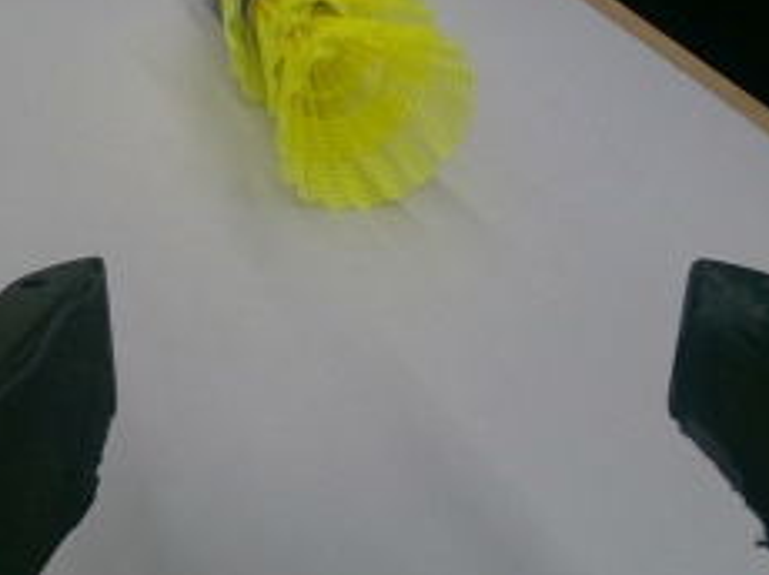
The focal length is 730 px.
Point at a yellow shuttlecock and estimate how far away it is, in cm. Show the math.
Pixel: (342, 58)
Opposite edges: (258, 102), (429, 16)
Size in the image = √((429 − 258)² + (102 − 16)²) = 191 px
Actual size ≈ 6.2 cm
Distance = focal length × actual size ÷ size in the image = 730 × 6.2 ÷ 191 = 23.7 cm
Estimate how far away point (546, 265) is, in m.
0.25
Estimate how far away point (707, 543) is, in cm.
18.9
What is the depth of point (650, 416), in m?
0.21
